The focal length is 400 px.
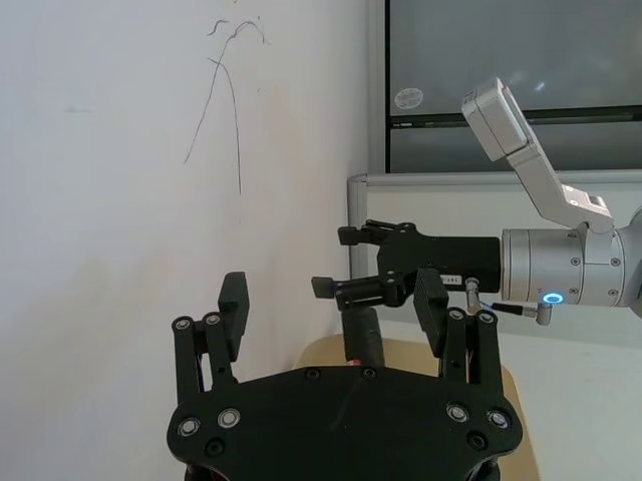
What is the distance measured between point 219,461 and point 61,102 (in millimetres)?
168

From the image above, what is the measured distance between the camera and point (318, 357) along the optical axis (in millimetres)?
479

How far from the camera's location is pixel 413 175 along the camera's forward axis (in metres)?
0.823

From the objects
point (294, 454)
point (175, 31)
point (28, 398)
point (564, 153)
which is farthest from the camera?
point (564, 153)

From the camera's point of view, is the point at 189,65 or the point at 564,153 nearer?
the point at 189,65

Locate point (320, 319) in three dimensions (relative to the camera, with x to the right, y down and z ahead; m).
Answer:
(-0.003, 0.139, 0.648)

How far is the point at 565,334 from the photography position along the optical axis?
2.825 feet

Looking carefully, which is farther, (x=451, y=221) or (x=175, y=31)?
(x=451, y=221)

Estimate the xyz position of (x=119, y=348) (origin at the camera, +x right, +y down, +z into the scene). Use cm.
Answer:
(-11.4, 6.4, 22.1)

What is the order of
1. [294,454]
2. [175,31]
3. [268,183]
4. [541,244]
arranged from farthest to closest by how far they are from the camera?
[268,183] → [541,244] → [175,31] → [294,454]

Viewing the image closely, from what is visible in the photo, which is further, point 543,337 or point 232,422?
point 543,337

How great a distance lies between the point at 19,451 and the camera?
168 mm

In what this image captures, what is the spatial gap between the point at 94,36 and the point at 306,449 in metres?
0.205

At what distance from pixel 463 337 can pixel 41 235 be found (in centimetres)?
18.0

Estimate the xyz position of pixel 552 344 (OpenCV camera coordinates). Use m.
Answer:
(0.501, 0.240, 0.855)

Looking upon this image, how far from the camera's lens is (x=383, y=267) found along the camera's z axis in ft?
1.077

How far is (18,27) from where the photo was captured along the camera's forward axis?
15.5 cm

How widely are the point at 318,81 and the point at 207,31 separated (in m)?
0.306

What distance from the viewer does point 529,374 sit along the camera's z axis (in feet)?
2.615

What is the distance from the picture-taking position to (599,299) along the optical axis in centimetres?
30.1

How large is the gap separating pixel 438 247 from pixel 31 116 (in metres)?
0.287

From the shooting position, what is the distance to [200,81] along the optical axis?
0.279 meters

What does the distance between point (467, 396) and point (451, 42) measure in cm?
111.9
